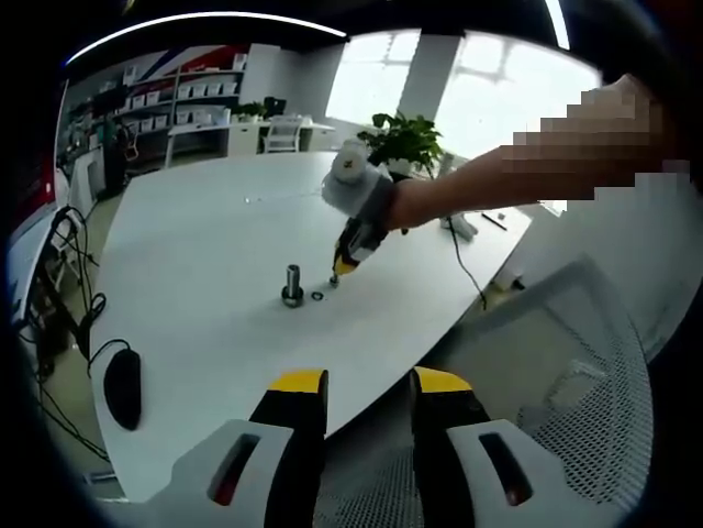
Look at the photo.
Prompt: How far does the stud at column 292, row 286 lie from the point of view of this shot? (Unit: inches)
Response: 13.3 inches

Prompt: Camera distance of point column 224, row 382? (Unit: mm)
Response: 228 millimetres

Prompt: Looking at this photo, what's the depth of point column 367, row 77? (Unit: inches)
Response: 114.4 inches

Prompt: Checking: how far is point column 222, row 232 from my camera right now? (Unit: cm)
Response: 45.4 centimetres

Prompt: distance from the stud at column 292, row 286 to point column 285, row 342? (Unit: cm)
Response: 8.5 centimetres

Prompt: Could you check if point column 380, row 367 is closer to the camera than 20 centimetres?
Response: no

